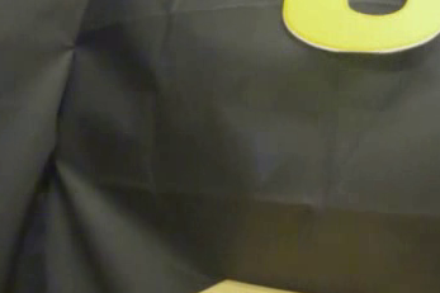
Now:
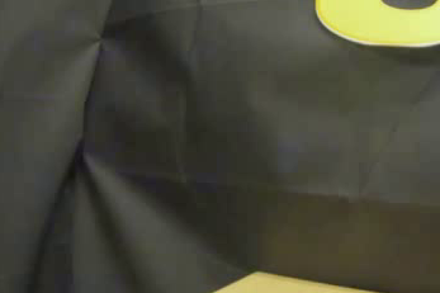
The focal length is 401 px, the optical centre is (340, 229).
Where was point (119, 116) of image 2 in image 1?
[91, 124]
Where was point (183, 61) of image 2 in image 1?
[152, 69]
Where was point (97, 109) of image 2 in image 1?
[69, 118]
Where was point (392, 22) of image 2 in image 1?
[358, 27]
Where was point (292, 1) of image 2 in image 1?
[261, 8]
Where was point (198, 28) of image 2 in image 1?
[168, 36]
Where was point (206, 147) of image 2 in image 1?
[174, 156]
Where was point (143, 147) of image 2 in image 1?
[114, 156]
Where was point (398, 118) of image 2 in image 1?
[364, 125]
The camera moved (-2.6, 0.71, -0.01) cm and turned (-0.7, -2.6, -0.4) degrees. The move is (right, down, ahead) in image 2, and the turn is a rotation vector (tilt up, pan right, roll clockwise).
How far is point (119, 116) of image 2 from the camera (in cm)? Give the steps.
Same point in image 1: (91, 124)
Lens distortion: too large to triangulate
Depth ≈ 71.2 cm
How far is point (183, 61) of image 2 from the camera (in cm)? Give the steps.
Same point in image 1: (152, 69)
Lens distortion: too large to triangulate
Depth ≈ 68.9 cm
